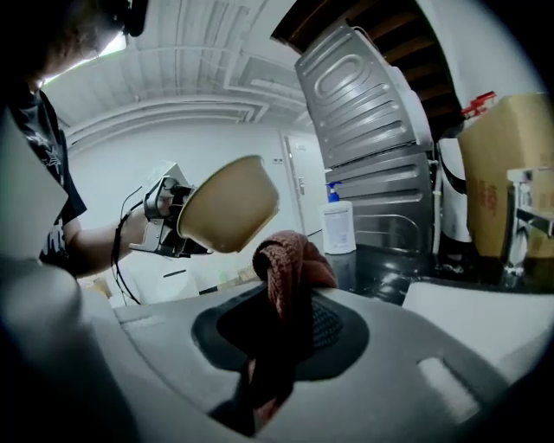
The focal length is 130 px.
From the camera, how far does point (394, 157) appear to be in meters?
0.39

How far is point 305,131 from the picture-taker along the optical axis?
2523 millimetres

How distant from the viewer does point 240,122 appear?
189.5 centimetres

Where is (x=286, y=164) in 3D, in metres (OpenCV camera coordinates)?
(0.130, -0.978, 2.306)

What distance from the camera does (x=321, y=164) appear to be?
2.70 meters

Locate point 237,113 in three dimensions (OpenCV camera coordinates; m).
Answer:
(-0.688, -1.698, 1.747)

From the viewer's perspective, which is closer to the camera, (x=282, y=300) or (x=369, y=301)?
(x=369, y=301)

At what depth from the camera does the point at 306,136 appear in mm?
2538

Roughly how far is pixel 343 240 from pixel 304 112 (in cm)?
272.9

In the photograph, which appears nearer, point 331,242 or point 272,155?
point 331,242

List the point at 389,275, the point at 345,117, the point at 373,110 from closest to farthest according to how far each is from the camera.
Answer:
the point at 389,275 < the point at 373,110 < the point at 345,117

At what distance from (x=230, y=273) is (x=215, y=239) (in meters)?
2.03

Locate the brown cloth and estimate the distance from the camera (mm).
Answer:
(290,259), 86 mm

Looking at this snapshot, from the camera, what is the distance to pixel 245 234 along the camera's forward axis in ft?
0.38

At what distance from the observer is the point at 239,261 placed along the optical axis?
190.1 centimetres

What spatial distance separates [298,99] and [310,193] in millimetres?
1689

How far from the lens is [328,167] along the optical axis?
682 mm

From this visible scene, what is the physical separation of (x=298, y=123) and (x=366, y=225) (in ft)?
9.00
